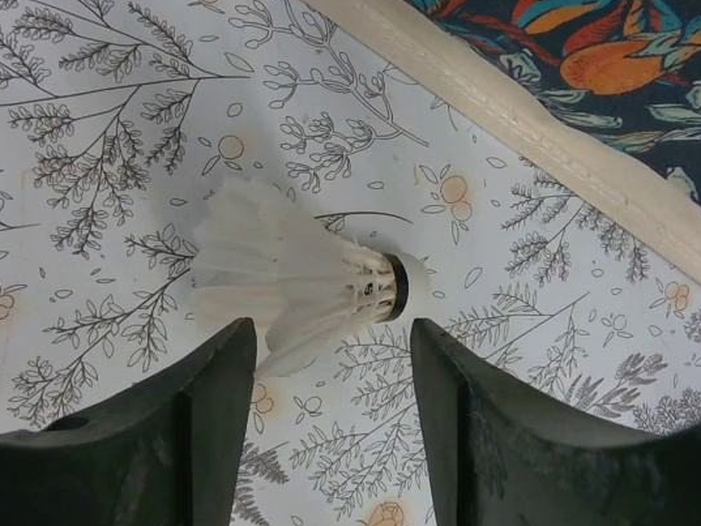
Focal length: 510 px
Operator: Which is nearer in depth, the spot at <25, 373> or the spot at <328, 20>?
Robot: the spot at <25, 373>
Operator: How far away from the viewer does the spot at <346, 41> sit in centimeters?
Robot: Close to 19.9 centimeters.
Operator: Work out which of the spot at <393, 110> and the spot at <669, 223> is closer to the camera.
Robot: the spot at <393, 110>
Operator: What's the range from the camera to the spot at <669, 356> in centimeters?
Robot: 26.6 centimeters, roughly.
Operator: Let me know the depth of the spot at <454, 59>. Give it in centimeters.
Robot: I'd estimate 20.4 centimeters.
